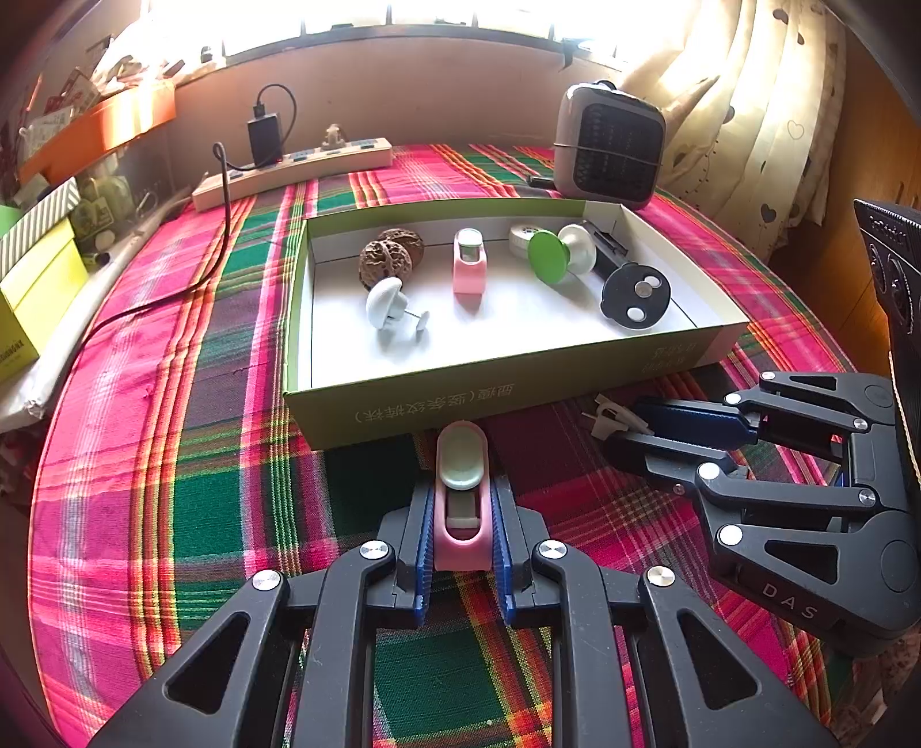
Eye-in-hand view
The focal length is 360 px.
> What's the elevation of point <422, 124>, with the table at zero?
1.0 inches.
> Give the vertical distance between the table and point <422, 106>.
2.3 inches.
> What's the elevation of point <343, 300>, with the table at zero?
0.0 inches.
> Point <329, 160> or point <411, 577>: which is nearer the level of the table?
Point <329, 160>.
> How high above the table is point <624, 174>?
1.8 inches.
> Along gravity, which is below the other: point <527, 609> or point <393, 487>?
Point <393, 487>.
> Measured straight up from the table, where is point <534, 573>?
1.6 inches.
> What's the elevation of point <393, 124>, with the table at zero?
1.0 inches.
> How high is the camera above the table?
4.8 inches.
